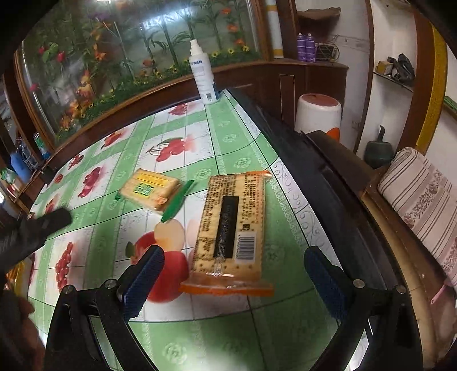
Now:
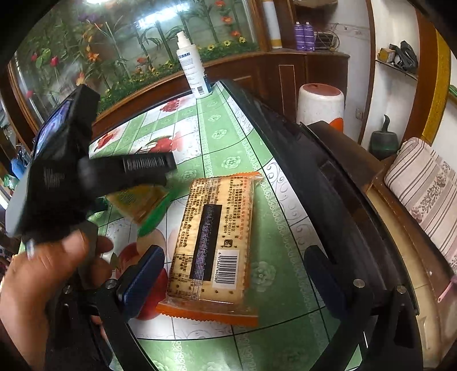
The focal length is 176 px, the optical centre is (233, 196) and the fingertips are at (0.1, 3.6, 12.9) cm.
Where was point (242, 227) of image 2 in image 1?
[257, 214]
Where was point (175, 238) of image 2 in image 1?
[195, 225]
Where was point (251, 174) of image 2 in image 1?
[262, 172]
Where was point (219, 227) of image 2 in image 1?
[237, 214]
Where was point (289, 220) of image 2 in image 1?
[294, 209]
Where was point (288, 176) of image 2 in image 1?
[293, 173]
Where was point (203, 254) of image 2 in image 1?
[225, 236]
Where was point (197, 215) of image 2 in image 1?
[217, 205]
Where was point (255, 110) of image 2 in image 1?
[262, 117]
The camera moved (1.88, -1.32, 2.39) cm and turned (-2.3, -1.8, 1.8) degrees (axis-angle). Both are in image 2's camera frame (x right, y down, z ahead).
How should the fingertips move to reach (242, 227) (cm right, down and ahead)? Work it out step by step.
Same point in image 1: (257, 214)
Lens distortion: small
Corrected for the turn = (257, 214) rotated by (2.3, 1.8, -1.8) degrees = (263, 206)
Disparity in x = 263 - 242 = 21 px
Pixels from centre = 263 - 233 = 30 px
Depth = (focal length · move right - pixels from centre · move ahead) / disparity = (176 · 1.88 - 30 · 2.39) / 21 = (330.88 - 71.7) / 21 = 259.18 / 21 = 12.3 cm
Right of the camera = (x - centre x) · depth / focal length = (242 - 233) · 12.3 / 176 = 0.6 cm
Down from the camera = (y - centre y) · depth / focal length = (227 - 196) · 12.3 / 176 = 2.2 cm
From the fingertips = (right, down, depth) - fingertips = (0.6, 2.2, 12.3) - (0.1, 3.6, 12.9) = (0.5, -1.4, -0.6) cm
Would closing now pinch that exact spot? maybe
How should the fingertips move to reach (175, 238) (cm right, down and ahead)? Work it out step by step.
Same point in image 1: (195, 225)
Lens distortion: too large to triangulate
Depth ≈ 15.0 cm
Right of the camera ≈ -5.2 cm
Down from the camera ≈ 3.8 cm
From the fingertips = (right, down, depth) - fingertips = (-5.2, 3.8, 15.0) - (0.1, 3.6, 12.9) = (-5.3, 0.2, 2.1) cm
Would closing now pinch that exact spot? no
